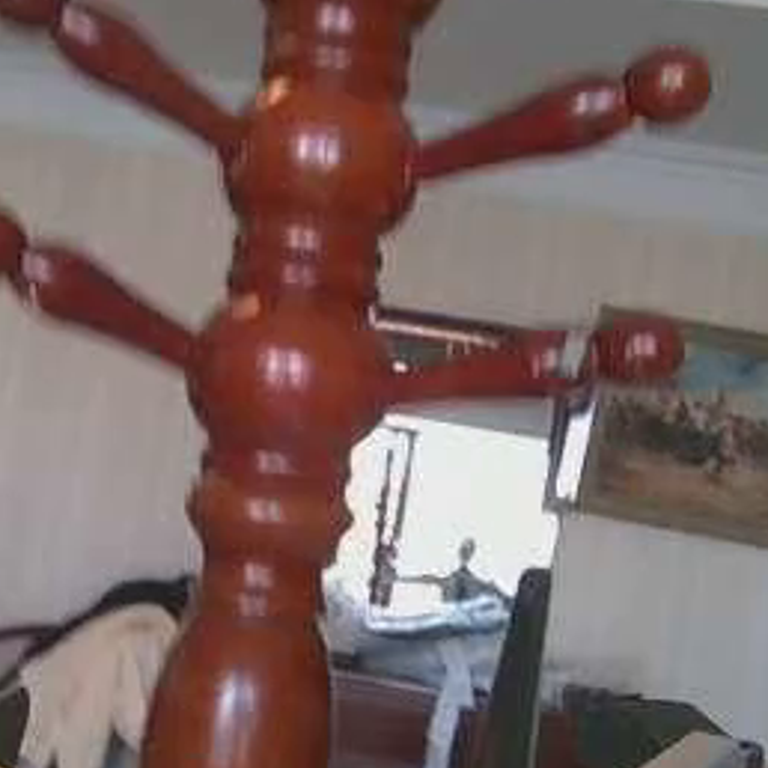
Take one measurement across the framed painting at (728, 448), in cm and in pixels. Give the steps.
Real span ≈ 59.5 cm
Edges: (713, 534), (749, 335)
Span in the image = √((749 − 713)² + (534 − 335)²) = 202 px
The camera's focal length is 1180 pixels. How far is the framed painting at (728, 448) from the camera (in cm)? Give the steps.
Distance = focal length × real span ÷ span in the image = 1180 × 59.5 ÷ 202 = 347.6 cm
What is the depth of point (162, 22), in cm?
321.4
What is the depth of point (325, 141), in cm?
48.2
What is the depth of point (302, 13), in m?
0.49
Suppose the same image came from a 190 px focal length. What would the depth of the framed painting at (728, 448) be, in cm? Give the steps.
Distance = focal length × real span ÷ span in the image = 190 × 59.5 ÷ 202 = 56.0 cm
